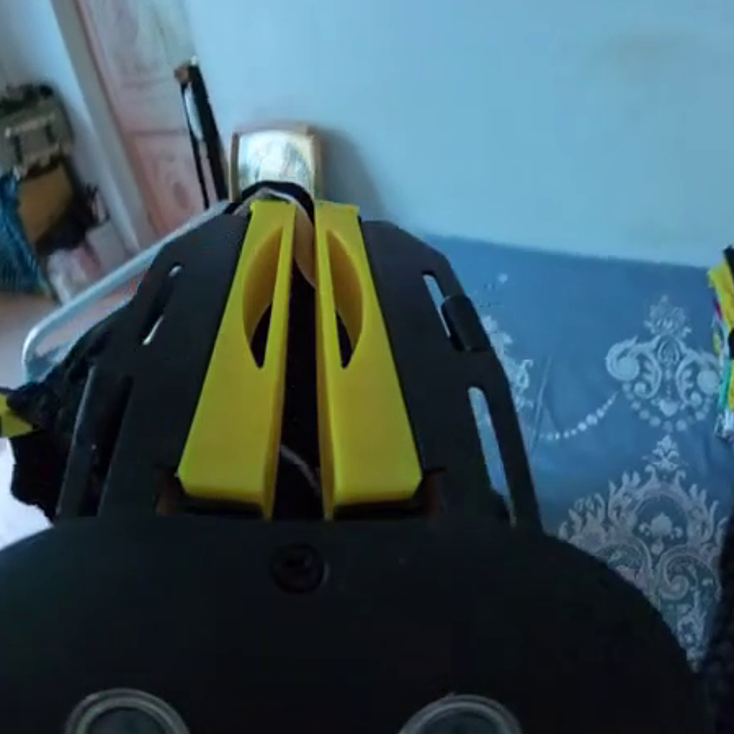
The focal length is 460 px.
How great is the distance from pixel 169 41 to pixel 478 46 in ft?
3.70

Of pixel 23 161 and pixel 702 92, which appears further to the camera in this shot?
pixel 23 161

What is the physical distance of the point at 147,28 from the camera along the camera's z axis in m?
1.19

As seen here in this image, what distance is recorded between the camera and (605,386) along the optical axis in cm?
74.1

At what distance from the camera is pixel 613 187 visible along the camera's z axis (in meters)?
0.82

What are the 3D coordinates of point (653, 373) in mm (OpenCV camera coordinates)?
(491, 42, 731)

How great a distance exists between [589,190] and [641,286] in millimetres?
228

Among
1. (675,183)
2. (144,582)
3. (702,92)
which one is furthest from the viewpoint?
(675,183)

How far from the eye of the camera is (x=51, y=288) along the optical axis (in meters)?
2.10

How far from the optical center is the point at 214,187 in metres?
1.43

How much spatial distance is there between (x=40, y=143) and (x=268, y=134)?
4.743ft

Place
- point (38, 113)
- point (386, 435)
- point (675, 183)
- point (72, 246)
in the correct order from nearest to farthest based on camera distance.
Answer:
1. point (386, 435)
2. point (675, 183)
3. point (38, 113)
4. point (72, 246)

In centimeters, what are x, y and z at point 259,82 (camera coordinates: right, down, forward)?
(-28.9, -76.8, 105.6)

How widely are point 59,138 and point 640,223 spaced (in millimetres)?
2386

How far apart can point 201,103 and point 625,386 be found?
4.574ft

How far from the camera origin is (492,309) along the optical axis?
921 millimetres

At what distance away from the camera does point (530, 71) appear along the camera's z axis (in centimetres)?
73.3

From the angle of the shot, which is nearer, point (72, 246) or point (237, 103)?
point (237, 103)

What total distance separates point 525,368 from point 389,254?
76.2 cm

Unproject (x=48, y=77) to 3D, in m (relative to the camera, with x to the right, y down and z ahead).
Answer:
(-1.599, -1.341, 1.578)

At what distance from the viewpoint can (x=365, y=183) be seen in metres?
1.13

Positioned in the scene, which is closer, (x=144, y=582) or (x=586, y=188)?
(x=144, y=582)

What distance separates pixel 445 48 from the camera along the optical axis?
0.78 meters
